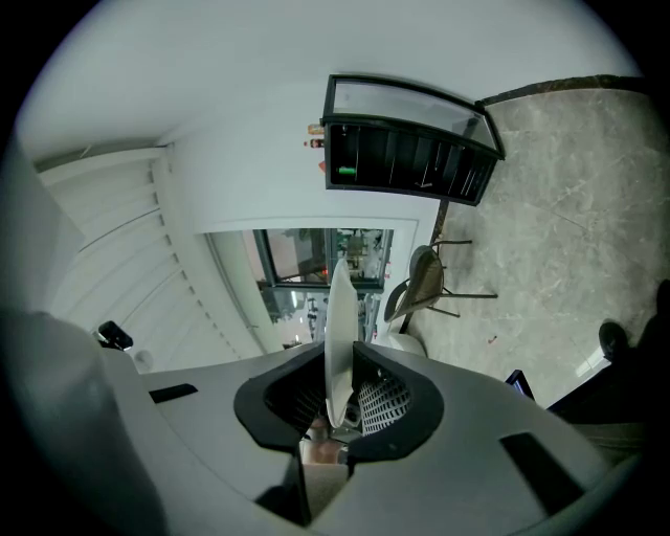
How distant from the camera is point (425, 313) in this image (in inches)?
62.32

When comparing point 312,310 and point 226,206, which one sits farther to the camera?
point 312,310

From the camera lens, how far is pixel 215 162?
980 mm

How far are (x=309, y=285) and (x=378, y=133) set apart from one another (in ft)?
5.827

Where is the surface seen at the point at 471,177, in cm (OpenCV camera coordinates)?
(82.2, -55.6, 76.4)

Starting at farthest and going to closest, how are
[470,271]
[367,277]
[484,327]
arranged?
[367,277]
[470,271]
[484,327]

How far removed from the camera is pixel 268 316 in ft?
7.715

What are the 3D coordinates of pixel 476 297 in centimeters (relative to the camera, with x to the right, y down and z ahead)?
(79.4, 19.6, 76.1)

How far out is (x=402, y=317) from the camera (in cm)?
194.1

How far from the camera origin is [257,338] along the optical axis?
2730 mm

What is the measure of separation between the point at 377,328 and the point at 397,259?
1.309 m

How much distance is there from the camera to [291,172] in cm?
105.3

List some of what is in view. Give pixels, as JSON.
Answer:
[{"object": "plate", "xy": [340, 304]}]

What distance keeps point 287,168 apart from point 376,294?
1697 mm

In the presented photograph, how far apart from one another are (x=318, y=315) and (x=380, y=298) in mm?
1020

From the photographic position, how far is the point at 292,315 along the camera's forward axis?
7.802 feet

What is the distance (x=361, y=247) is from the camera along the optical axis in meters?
1.860
